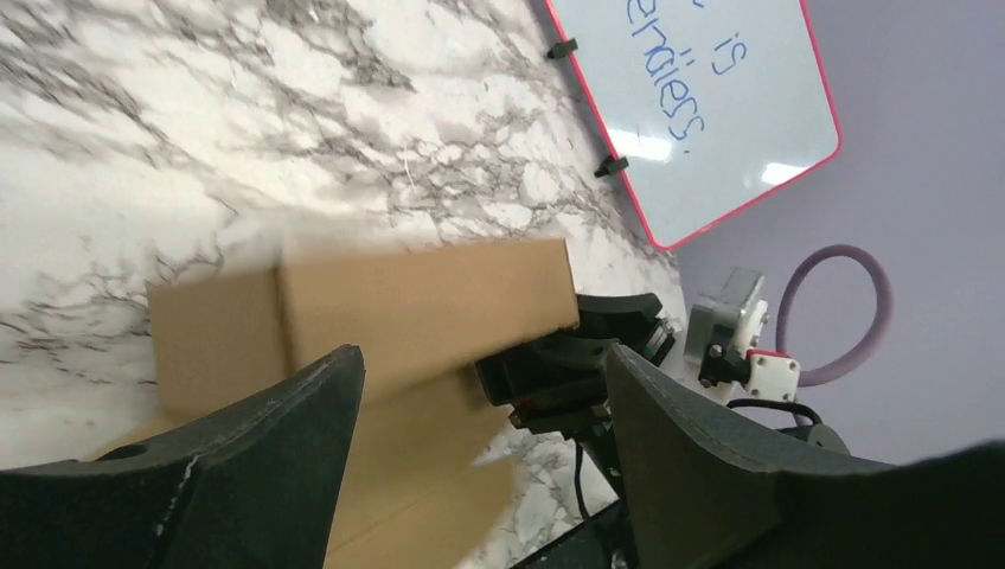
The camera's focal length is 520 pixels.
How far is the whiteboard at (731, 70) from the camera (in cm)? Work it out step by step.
Real size ≈ 29.2 cm
Opposite edges: (602, 127), (810, 36)
Size in pixels = √((810 − 602)² + (127 − 36)²) = 227 px
Depth = focal length × real size / size in pixels = 520 × 29.2 / 227 = 66.9 cm
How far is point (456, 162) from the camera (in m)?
0.431
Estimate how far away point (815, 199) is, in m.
0.741
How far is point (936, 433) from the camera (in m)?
0.653
